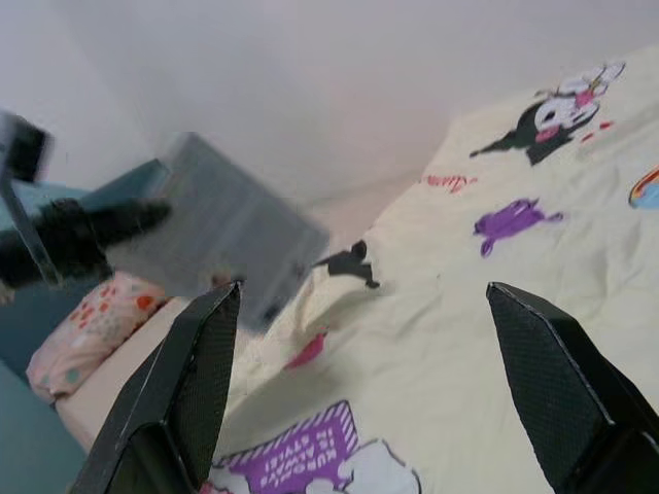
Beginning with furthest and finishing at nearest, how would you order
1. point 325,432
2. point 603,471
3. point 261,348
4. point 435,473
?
point 261,348
point 325,432
point 435,473
point 603,471

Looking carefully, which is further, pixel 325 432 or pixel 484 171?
pixel 484 171

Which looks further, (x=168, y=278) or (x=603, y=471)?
(x=168, y=278)

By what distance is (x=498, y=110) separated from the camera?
844 mm

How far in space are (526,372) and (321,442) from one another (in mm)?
311

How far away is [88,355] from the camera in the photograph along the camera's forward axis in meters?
1.200

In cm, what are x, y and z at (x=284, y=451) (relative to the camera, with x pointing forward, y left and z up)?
(37.4, 4.0, -18.8)

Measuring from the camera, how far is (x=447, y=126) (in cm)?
95.5

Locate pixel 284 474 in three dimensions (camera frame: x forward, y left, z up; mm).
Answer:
(350, 38, -195)

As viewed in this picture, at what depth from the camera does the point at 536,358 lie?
0.086 m

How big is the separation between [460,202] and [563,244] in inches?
9.97

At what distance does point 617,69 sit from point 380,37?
461 mm

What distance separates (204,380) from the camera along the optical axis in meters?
0.079

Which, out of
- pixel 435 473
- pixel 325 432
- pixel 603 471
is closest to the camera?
pixel 603 471

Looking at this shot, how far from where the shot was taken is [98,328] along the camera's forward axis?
1236 millimetres

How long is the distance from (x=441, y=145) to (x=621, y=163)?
538mm

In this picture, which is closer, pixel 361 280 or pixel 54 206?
pixel 54 206

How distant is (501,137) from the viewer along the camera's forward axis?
2.546ft

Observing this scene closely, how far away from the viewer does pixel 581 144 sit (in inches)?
22.73

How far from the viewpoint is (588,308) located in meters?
0.323

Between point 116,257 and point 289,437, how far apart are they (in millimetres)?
225

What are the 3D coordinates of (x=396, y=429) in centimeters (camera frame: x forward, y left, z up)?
(32.1, -5.2, -14.4)

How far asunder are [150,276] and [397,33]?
75.8 centimetres
